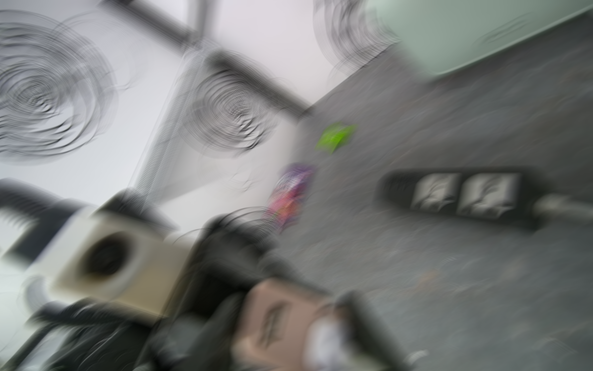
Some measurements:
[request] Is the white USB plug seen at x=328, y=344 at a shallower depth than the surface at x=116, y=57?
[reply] yep
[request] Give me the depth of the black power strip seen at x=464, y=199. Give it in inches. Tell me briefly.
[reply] 8.9 inches, roughly.
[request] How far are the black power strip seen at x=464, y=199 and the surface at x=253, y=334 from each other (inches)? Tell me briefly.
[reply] It's about 9.7 inches.
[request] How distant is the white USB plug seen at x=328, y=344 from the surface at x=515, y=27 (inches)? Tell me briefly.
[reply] About 13.7 inches.
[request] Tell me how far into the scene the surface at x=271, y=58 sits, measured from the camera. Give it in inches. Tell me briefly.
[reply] I'd say 25.1 inches.
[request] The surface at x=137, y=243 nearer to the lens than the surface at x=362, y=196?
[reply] yep
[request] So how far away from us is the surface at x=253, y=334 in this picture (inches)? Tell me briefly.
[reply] Around 3.0 inches.
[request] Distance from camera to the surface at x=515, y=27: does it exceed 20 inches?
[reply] nope
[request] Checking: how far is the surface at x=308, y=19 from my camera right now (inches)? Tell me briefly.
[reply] Maybe 19.7 inches.
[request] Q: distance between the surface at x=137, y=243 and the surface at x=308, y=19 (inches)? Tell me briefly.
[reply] It's about 22.4 inches.
